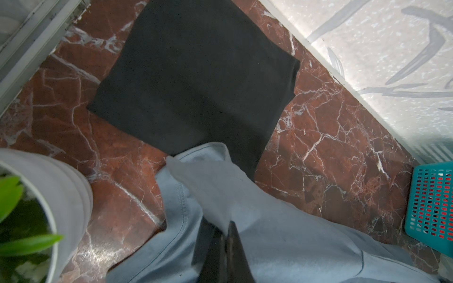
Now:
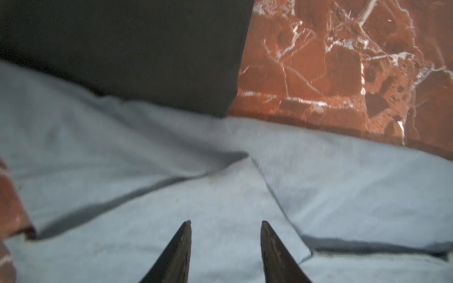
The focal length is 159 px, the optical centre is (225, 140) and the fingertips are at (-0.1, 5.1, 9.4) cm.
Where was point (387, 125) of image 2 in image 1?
[313, 208]
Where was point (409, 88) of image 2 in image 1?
[323, 192]
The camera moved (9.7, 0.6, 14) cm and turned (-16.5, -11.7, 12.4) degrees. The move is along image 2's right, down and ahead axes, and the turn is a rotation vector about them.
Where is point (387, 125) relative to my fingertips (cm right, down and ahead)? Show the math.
Match in image 1: (313, 208)
Lens distortion: small
Corrected for the turn = (313, 208) rotated by (16.5, 11.7, -12.4) degrees = (363, 140)
Parallax in x = 363 − 387 = -24 px
Pixels from centre = 363 − 225 = 138 px
Depth = (focal length × move right − pixels from centre × move ahead) ÷ parallax = (159 × 9.7 − 138 × 14) ÷ (-24) = (1542.3 − 1932) ÷ (-24) = -389.7 ÷ (-24) = 16.2 cm
Right of the camera = (x − centre x) × depth ÷ focal length = (387 − 225) × 16.2 ÷ 159 = 16.5 cm
Down from the camera = (y − centre y) × depth ÷ focal length = (125 − 140) × 16.2 ÷ 159 = -1.5 cm
Offset = (right, down, depth) − fingertips = (16.5, -1.5, 16.2) − (-0.1, 5.1, 9.4) = (16.6, -6.6, 6.8) cm
Would the fingertips close on that exact spot? no
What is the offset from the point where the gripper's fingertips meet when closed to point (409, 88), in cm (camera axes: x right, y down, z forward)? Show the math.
Match in image 1: (323, 192)
Lens distortion: small
Corrected for the turn = (323, 192) rotated by (16.5, 11.7, -12.4) degrees = (376, 121)
Parallax in x = 376 − 409 = -33 px
Pixels from centre = 376 − 225 = 151 px
Depth = (focal length × move right − pixels from centre × move ahead) ÷ parallax = (159 × 9.7 − 151 × 14) ÷ (-33) = (1542.3 − 2114) ÷ (-33) = -571.7 ÷ (-33) = 17.3 cm
Right of the camera ≈ 20.1 cm
Down from the camera ≈ -5.3 cm
Offset = (right, down, depth) − fingertips = (20.1, -5.3, 17.3) − (-0.1, 5.1, 9.4) = (20.2, -10.4, 7.9) cm
Would the fingertips close on that exact spot? no
